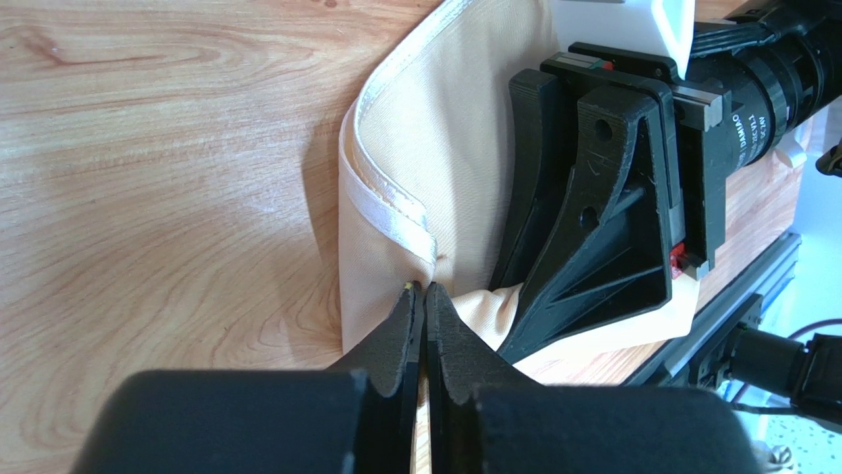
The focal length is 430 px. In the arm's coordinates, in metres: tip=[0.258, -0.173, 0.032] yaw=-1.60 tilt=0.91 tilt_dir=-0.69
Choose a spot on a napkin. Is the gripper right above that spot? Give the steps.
Napkin: at (445, 148)
Where the gripper would land: (382, 277)
Gap right in the picture: about 0.030 m
Gap up in the picture: about 0.050 m
Picture right, in the arm's axes = (cos(yaw), sin(yaw)) = (cos(-1.60), sin(-1.60)) = (-0.029, -1.000)
Picture up, in the arm's axes = (-sin(yaw), cos(yaw)) = (1.000, -0.029)
Move = gap right * picture right + gap up * picture up = 0.030 * (-0.029, -1.000) + 0.050 * (1.000, -0.029) = (0.049, -0.031) m
Target = tip + move = (0.258, -0.173) + (0.049, -0.031) = (0.307, -0.204) m
Distance to move = sqrt(0.049^2 + (-0.031)^2) = 0.058 m
Lined up (within 0.02 m)? 0.058 >= 0.02, so no
